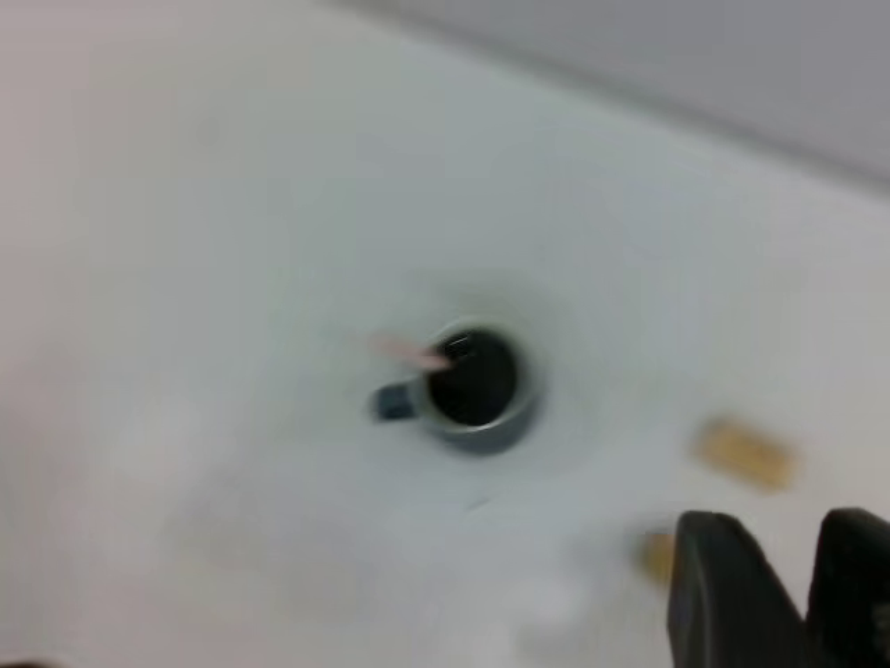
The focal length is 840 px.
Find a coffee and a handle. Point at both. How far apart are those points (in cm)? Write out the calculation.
Coffee: at (470, 393), depth ≈ 60.4 cm
Handle: at (391, 404), depth ≈ 65.2 cm
Offset across the image ≈ 6.0 cm
Depth offset = 65.2 - 60.4 = 4.8 cm
Distance = sqrt(offset across the image^2 + depth offset^2) = sqrt(6.0^2 + 4.8^2) = 7.7 cm
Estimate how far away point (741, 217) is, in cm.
68.4
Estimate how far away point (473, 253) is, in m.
0.700
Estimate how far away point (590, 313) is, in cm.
67.5
